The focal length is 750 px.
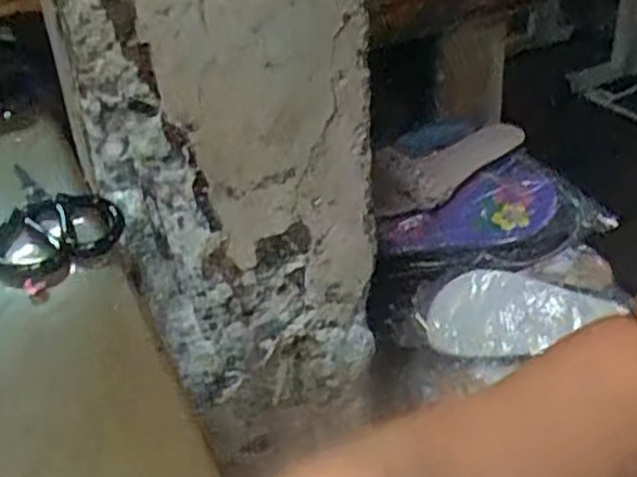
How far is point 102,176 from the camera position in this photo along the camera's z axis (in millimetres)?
599

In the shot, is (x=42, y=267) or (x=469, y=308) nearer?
(x=42, y=267)

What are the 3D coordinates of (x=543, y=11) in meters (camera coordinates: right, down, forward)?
(0.349, -0.354, 1.174)

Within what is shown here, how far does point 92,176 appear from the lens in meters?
0.62

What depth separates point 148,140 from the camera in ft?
1.72

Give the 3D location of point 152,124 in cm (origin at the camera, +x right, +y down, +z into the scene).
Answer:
(-11.5, -7.9, 51.3)

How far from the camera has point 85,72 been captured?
48.5 cm

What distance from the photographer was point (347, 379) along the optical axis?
71.3 centimetres

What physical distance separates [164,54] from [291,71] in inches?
3.72

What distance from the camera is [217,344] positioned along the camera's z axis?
2.058ft

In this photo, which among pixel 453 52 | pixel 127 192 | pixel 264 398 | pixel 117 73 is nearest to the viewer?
pixel 117 73

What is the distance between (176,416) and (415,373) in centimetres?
37.9

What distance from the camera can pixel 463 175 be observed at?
2.858 ft

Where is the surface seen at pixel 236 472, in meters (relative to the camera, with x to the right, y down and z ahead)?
(-0.078, 0.221, 0.701)

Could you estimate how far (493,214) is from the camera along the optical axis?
33.35 inches

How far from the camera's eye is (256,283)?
0.60 m

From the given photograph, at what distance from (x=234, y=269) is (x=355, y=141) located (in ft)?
0.45

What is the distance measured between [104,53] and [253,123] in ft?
0.38

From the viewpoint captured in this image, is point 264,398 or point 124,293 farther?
point 264,398

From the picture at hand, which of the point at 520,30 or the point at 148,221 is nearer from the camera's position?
the point at 148,221

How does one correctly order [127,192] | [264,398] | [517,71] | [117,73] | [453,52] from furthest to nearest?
[517,71], [453,52], [264,398], [127,192], [117,73]
